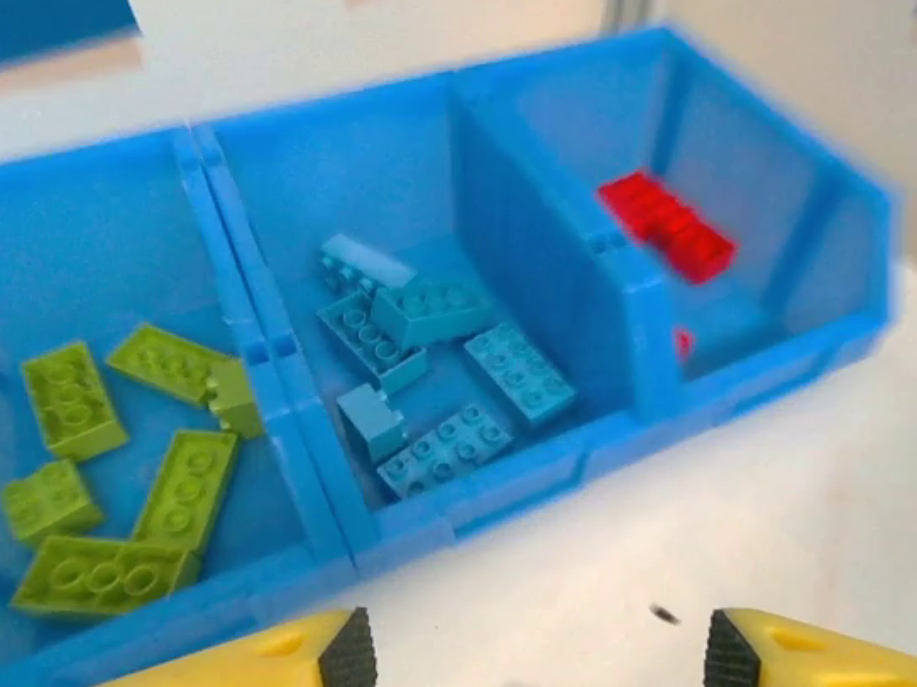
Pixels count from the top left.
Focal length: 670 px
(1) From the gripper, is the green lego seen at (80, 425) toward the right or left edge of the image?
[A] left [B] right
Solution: [A] left
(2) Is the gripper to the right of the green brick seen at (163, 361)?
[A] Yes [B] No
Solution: [A] Yes
